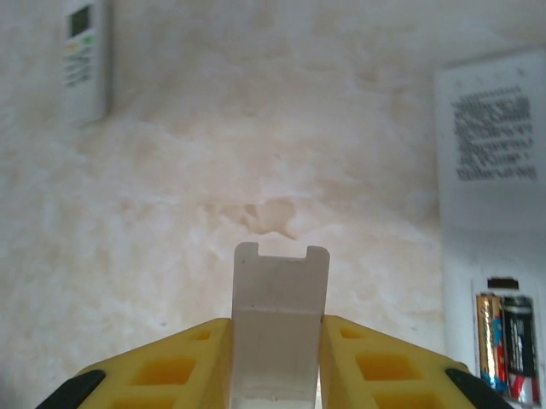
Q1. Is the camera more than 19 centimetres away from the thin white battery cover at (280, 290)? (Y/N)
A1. N

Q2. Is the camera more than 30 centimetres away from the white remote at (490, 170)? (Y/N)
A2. N

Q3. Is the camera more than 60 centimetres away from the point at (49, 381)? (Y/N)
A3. N

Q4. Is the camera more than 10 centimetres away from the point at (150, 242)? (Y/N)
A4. Y

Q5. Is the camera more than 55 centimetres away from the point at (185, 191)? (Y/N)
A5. N

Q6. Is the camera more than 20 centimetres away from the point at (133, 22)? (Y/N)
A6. Y

